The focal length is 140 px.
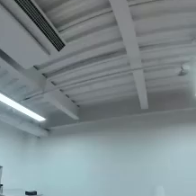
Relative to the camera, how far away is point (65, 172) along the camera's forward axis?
2.563m

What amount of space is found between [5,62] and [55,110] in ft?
5.944

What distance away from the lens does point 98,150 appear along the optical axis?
2.505 meters

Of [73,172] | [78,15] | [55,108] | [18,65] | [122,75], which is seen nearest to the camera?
[78,15]

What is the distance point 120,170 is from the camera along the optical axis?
7.072ft

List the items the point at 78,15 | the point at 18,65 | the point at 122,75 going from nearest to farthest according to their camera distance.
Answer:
the point at 78,15
the point at 18,65
the point at 122,75

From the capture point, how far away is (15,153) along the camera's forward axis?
291.2 centimetres

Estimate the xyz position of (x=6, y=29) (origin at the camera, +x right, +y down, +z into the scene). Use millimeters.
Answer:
(-897, -740, 1227)

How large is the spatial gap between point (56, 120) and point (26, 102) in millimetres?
824

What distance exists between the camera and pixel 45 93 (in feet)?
6.909

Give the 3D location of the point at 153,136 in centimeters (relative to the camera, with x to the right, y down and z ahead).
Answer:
(96.9, 63.1, 220.7)

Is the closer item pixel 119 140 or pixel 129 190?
pixel 129 190

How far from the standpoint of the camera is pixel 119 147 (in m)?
2.370

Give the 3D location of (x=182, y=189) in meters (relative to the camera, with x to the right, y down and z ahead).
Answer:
(1.349, 1.347, 1.609)

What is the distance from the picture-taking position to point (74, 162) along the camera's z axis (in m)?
2.596

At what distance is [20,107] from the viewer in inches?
80.24

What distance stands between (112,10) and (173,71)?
1.226m

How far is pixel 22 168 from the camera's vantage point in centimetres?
292.7

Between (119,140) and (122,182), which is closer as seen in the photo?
(122,182)

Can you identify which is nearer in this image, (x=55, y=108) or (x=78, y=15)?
(x=78, y=15)

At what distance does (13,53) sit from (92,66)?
1.032 meters

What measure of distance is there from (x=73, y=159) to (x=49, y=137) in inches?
35.84

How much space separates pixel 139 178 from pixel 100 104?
5.282 ft
